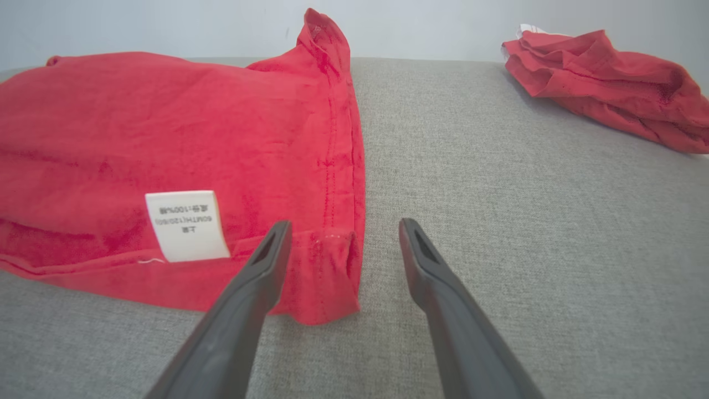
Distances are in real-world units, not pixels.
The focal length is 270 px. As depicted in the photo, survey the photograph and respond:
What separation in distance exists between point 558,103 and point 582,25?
342 millimetres

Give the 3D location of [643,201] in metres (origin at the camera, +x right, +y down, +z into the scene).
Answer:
(0.192, -0.012, 0.172)

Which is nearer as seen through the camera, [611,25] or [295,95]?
[295,95]

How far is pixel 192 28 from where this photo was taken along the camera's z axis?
0.49 meters

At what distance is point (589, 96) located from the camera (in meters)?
0.21

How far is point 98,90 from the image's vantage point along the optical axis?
171 mm

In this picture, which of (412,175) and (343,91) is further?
(343,91)

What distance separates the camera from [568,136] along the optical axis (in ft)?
0.71

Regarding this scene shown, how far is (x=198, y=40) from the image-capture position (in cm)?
50.5

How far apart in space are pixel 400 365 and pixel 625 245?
0.15 meters

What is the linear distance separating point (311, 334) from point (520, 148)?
196mm

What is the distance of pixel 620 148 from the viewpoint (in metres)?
0.21

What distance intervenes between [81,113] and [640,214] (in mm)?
367

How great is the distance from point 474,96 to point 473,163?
0.11 meters

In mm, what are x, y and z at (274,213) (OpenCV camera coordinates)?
(-46, -4, 152)

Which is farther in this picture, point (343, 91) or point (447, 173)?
point (343, 91)

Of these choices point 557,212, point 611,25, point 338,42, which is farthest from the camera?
point 611,25

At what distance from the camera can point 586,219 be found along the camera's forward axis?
160mm

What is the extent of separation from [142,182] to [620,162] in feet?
1.10

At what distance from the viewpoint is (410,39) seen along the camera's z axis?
0.48 m

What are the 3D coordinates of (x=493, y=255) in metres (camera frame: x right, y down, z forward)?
(0.073, 0.019, 0.143)

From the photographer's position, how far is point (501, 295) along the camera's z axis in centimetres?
12.9

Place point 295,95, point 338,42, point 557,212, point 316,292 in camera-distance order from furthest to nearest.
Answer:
point 338,42
point 295,95
point 557,212
point 316,292
